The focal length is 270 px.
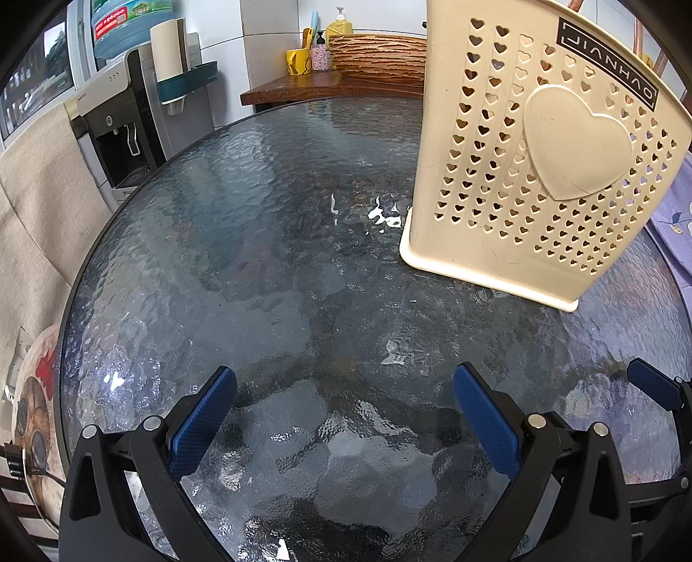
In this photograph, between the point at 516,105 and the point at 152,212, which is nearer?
the point at 516,105

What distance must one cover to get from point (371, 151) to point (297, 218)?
13.2cm

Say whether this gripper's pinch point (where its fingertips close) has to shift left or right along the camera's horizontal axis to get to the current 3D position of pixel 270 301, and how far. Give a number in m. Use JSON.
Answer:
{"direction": "left", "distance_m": 0.041}

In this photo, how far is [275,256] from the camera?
0.16 m

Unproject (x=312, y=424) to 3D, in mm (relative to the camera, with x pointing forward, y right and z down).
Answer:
(104, -14, 58)

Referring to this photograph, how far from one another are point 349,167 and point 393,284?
13.8cm

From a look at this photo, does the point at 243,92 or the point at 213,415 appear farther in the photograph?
the point at 243,92

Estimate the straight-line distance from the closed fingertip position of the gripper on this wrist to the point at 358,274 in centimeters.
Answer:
5.0

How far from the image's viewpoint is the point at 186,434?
2.52 inches

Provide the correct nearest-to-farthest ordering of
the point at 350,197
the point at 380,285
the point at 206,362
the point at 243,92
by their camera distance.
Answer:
the point at 206,362 < the point at 380,285 < the point at 350,197 < the point at 243,92

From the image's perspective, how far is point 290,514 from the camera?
0.259 ft

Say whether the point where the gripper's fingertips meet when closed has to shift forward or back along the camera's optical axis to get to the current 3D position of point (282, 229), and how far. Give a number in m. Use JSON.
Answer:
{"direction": "forward", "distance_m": 0.046}

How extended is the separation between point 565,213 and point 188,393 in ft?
0.67

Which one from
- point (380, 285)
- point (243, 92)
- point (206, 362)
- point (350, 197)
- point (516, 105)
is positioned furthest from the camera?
point (243, 92)

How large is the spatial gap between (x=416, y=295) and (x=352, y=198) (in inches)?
3.83

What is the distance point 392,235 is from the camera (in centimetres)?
17.2

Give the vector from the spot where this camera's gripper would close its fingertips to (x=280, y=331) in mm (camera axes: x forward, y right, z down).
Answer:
(1, -33, -14)

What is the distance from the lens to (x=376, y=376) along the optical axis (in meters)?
0.12

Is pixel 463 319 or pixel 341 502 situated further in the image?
pixel 463 319

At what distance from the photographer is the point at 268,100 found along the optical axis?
21.43 inches

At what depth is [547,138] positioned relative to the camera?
0.07 meters

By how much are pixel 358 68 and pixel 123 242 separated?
0.65m

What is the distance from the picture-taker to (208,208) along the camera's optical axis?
0.20 metres

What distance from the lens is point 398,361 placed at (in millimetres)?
121

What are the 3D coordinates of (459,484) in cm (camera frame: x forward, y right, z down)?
(8.4, 4.9, 8.4)

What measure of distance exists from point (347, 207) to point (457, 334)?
4.69 inches

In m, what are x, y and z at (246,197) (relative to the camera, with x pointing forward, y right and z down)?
(0.204, -0.084, -0.079)
